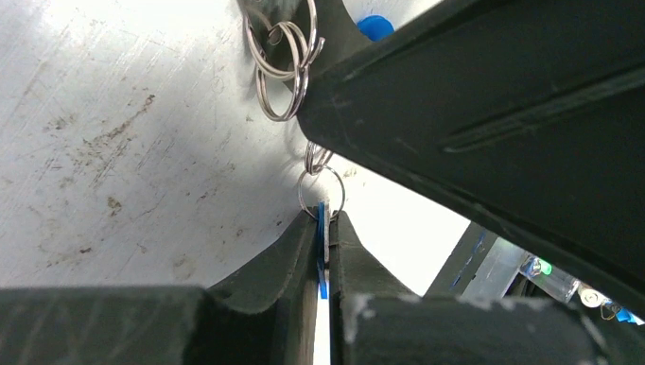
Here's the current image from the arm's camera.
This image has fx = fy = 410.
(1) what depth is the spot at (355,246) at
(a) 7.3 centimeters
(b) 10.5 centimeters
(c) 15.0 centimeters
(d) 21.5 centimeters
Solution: (b)
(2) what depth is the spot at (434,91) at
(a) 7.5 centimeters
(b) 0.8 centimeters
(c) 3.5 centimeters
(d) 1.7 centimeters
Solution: (a)
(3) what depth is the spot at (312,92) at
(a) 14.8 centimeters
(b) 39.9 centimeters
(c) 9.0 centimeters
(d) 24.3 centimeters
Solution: (c)
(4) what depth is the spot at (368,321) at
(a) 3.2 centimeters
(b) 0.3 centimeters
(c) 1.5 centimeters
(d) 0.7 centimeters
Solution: (a)
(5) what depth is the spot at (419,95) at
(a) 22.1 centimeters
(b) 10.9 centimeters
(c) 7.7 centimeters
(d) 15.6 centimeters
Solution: (c)
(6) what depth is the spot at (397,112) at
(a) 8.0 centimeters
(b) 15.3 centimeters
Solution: (a)
